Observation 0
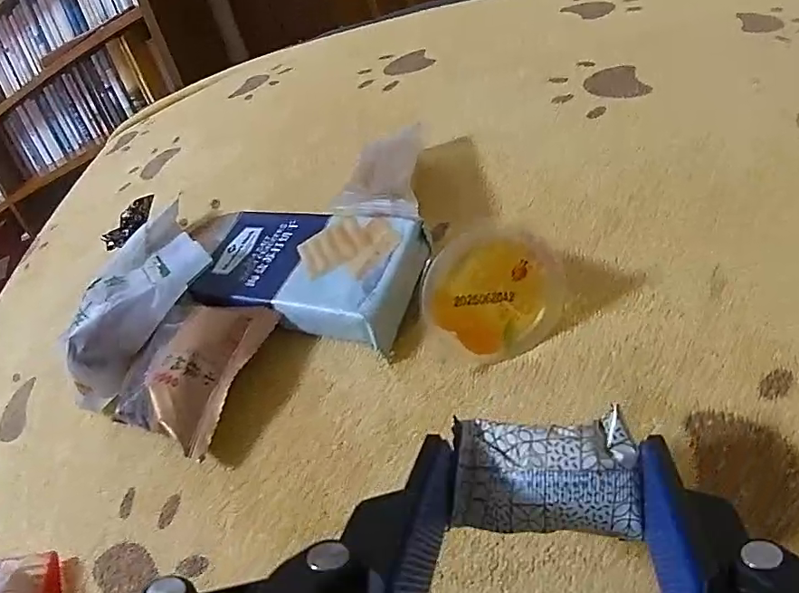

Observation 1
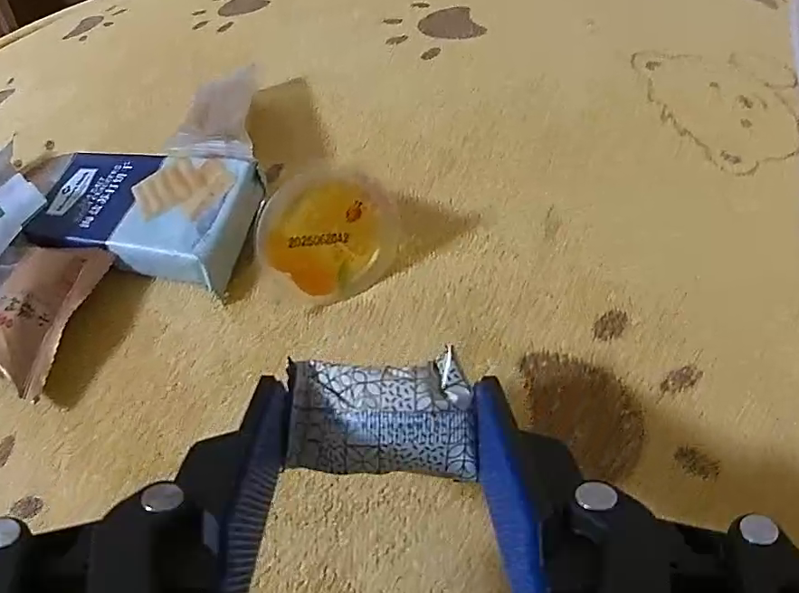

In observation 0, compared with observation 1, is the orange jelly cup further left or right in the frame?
right
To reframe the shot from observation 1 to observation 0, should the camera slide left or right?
left
